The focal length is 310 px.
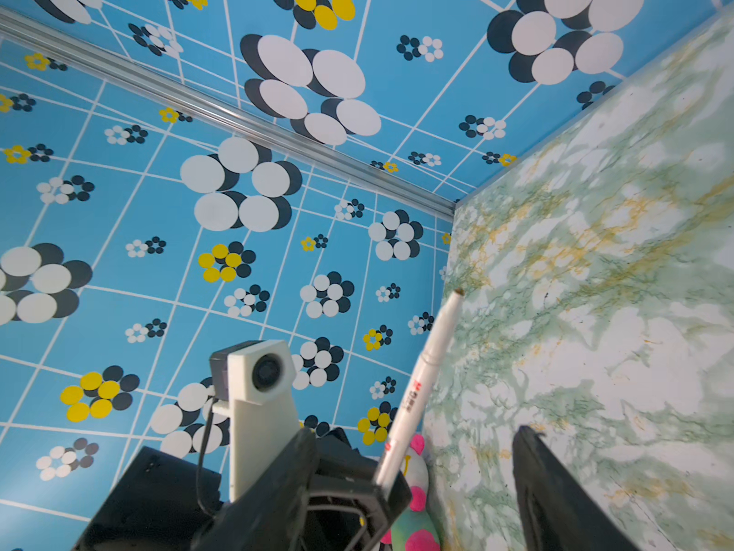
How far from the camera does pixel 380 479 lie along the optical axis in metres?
0.149

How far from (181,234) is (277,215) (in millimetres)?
180

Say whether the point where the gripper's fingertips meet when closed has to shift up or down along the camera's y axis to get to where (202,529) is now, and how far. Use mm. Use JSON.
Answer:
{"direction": "down", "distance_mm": 109}

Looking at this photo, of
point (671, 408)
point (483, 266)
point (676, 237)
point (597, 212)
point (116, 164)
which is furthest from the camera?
point (116, 164)

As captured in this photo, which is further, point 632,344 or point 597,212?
point 597,212

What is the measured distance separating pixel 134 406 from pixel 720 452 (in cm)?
78.0

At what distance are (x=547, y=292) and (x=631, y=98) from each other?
0.253 m

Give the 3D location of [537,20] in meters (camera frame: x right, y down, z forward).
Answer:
(0.218, -0.306, 0.356)

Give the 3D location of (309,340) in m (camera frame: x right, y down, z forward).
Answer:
(-0.116, 0.131, 0.699)

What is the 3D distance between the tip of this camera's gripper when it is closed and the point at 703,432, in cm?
28.5

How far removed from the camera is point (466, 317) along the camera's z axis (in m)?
0.582

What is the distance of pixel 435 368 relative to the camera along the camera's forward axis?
120 mm

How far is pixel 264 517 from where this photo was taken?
66 mm

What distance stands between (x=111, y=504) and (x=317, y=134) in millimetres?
655

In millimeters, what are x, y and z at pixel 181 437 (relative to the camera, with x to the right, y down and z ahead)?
(-325, 271, 616)

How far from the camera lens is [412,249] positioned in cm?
79.5

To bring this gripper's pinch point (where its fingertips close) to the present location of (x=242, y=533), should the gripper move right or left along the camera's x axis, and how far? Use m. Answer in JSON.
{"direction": "left", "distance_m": 0.035}

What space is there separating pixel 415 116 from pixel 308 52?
0.204m

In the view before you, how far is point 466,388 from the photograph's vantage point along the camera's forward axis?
52.8 cm

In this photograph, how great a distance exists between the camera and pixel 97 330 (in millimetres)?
608

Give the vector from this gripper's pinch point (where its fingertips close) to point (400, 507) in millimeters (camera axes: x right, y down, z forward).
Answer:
(4, 59, 58)

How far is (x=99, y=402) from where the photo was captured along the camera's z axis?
594 mm

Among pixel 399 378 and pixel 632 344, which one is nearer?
pixel 632 344

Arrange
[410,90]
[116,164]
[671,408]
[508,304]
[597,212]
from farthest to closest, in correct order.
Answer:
[116,164], [410,90], [508,304], [597,212], [671,408]

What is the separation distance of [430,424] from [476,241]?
365mm

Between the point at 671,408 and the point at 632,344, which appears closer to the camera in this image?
the point at 671,408

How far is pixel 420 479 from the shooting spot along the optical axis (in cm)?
54.4
